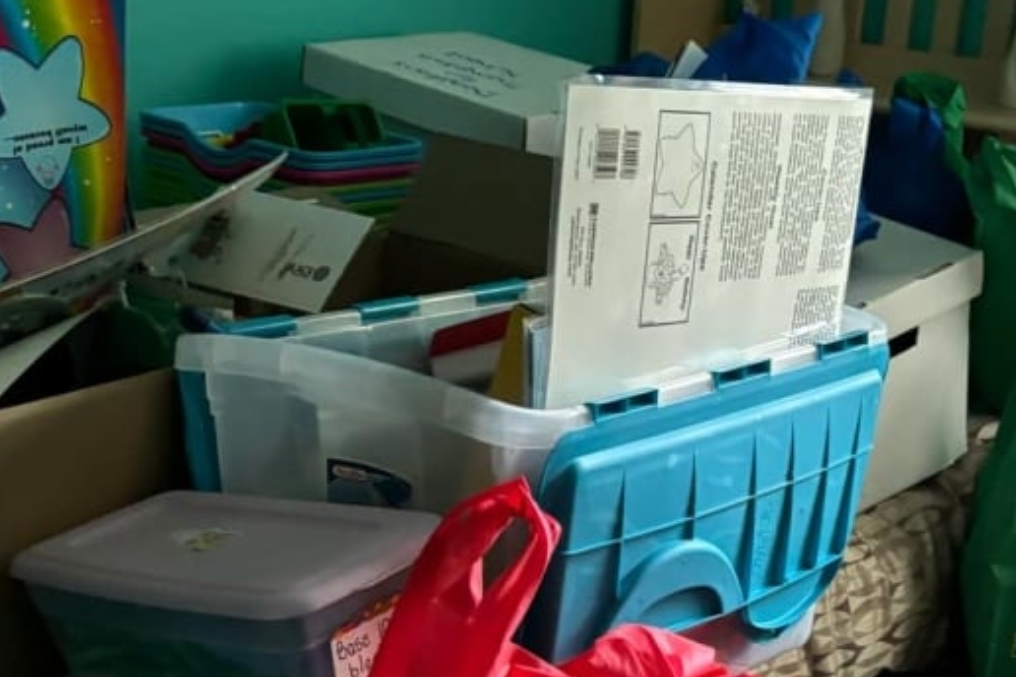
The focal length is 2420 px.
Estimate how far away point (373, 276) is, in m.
2.282
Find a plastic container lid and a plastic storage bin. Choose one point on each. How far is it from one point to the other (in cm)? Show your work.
Plastic container lid: pixel (229, 553), depth ≈ 169.7 cm
Plastic storage bin: pixel (609, 471), depth ≈ 174.3 cm
Offset in the image plane ≈ 27.7 cm
Depth offset = 174.3 - 169.7 = 4.6 cm
Distance = sqrt(offset in the image plane^2 + depth offset^2) = sqrt(27.7^2 + 4.6^2) = 28.1 cm
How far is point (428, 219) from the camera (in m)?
2.244
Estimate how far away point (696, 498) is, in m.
1.825
